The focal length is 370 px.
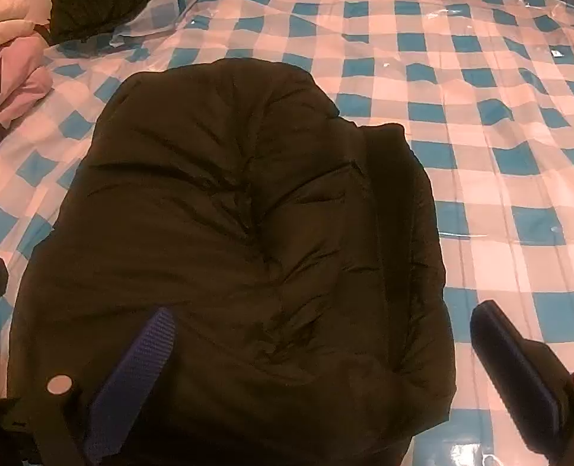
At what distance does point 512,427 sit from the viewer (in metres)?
0.205

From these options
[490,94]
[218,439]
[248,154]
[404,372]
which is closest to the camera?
[218,439]

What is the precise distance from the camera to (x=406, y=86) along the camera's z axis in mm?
551

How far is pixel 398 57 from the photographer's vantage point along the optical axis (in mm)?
606

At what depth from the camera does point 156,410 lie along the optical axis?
0.136m

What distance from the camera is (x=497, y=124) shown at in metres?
0.458

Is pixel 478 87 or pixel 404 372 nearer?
pixel 404 372

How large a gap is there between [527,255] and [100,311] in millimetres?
368

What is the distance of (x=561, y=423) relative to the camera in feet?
0.173

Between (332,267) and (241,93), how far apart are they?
0.125m

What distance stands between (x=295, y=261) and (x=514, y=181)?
13.46 inches

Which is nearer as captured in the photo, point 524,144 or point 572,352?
point 572,352

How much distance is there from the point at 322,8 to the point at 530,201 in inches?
24.59

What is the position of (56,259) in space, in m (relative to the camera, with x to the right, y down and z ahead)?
(-0.142, 0.018, 0.191)

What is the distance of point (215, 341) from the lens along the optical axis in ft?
0.514

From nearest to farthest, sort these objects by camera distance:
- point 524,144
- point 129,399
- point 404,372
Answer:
point 129,399 < point 404,372 < point 524,144

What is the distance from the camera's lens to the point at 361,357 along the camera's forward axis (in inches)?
6.65

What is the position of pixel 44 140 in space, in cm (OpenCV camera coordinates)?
(-39.6, -13.8, 48.3)

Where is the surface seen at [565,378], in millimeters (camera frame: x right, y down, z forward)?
(63, 36, 62)

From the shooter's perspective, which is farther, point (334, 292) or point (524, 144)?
point (524, 144)

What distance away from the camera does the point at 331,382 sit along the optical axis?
0.155 meters

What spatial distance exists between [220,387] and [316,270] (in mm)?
77

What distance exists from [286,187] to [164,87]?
0.451 feet
